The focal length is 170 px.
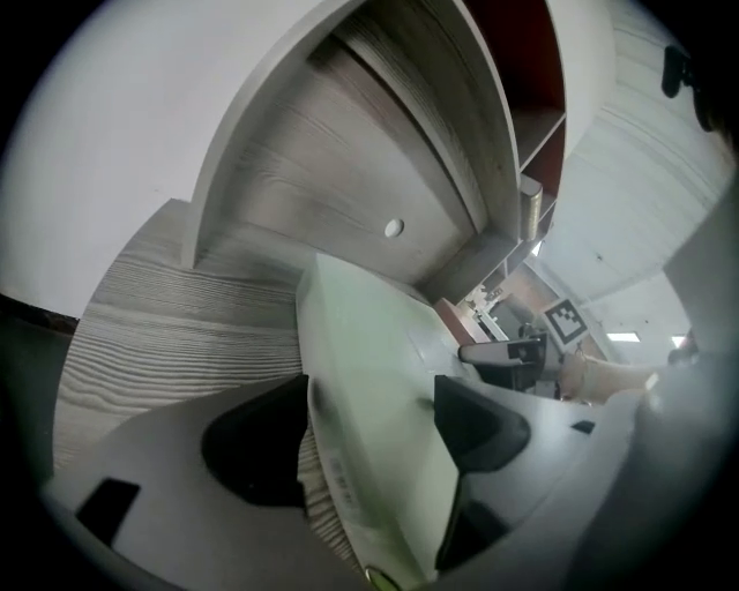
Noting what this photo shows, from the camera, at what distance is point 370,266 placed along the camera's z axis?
0.423 m

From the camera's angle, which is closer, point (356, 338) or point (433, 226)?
point (356, 338)

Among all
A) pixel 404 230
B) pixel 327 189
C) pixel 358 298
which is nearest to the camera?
pixel 358 298

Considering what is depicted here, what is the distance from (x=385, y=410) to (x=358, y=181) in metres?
0.302

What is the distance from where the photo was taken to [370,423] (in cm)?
6.8

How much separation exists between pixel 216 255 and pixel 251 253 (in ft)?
0.142

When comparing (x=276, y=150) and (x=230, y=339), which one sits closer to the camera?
(x=230, y=339)

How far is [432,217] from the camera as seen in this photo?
38.7cm

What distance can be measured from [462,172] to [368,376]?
41.9 cm

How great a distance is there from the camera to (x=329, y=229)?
29.9 centimetres

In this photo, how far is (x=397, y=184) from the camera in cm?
28.5

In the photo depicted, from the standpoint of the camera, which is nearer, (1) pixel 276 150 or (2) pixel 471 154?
(1) pixel 276 150

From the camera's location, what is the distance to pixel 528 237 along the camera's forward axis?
36.5 cm

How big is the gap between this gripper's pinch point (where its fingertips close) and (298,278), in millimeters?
163

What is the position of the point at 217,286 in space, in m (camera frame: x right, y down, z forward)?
(-0.134, -0.007, 0.122)

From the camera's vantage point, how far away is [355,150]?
214mm

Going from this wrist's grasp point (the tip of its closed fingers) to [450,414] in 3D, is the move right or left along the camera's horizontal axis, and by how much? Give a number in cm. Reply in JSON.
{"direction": "right", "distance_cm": 2.7}

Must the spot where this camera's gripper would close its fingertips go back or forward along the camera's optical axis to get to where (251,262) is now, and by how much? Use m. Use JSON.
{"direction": "forward", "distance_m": 0.061}

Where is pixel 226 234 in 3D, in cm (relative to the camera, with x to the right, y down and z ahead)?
(-17.8, -7.4, 17.1)

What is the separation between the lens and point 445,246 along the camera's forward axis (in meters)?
0.499

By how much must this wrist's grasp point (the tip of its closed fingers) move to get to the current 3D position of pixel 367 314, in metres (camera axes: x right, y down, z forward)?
(-0.011, -0.040, 0.007)

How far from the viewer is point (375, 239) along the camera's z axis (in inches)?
14.50

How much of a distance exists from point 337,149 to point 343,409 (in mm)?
293

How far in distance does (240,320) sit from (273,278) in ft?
0.236

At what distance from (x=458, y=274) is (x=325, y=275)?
0.536 metres

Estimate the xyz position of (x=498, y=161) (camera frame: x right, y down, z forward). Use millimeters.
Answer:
(213, -226, 211)

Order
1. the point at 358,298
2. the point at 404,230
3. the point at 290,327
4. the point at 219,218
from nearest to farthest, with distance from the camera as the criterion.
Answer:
the point at 358,298, the point at 290,327, the point at 219,218, the point at 404,230
